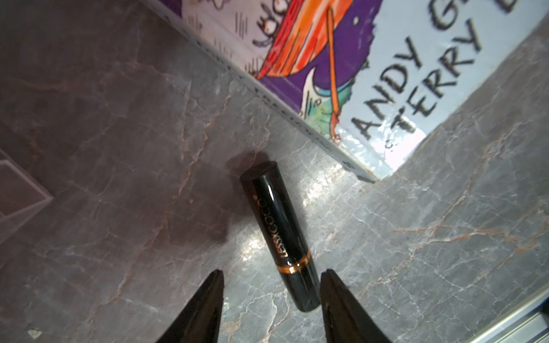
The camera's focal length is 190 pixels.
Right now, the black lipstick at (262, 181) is 0.05 metres from the gripper tips.
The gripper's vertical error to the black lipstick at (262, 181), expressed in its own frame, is 0.04 metres up.
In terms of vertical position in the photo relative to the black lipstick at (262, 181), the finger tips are further down.
